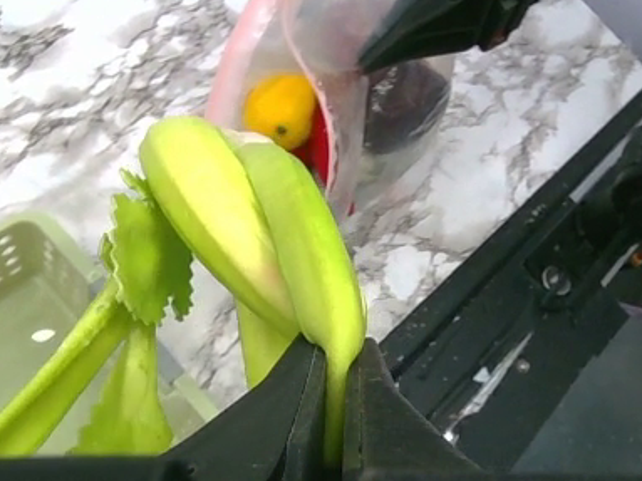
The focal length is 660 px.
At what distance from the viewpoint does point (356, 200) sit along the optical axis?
568 mm

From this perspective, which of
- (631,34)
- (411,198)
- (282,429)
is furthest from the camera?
(631,34)

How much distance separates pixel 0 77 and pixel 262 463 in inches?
21.92

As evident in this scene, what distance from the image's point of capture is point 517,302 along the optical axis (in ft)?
1.994

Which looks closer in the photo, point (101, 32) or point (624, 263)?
point (101, 32)

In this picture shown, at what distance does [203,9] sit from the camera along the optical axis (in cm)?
63.5

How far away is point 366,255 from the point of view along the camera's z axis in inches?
22.85

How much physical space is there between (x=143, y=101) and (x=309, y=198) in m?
0.468

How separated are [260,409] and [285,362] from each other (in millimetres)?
24

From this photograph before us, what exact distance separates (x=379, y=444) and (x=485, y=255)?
1.836 feet

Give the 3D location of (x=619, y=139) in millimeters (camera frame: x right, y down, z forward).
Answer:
(344, -116, 739)

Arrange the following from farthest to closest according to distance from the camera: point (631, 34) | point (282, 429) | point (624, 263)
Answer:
point (631, 34) → point (624, 263) → point (282, 429)

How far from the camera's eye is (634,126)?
29.78 inches

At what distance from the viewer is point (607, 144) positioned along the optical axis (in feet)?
2.397

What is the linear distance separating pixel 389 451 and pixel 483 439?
499 mm

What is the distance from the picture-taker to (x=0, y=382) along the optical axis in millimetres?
453

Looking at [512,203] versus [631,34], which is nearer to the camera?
[512,203]

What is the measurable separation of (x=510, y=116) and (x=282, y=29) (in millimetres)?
411

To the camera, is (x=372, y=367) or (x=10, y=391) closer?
(x=372, y=367)

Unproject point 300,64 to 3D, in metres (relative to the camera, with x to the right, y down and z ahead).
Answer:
(-0.011, -0.102, 0.385)

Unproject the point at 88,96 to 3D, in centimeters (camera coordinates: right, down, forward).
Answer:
(-19.3, -12.0, 56.4)

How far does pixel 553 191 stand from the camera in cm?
67.7

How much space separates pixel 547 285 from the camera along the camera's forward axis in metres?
0.619
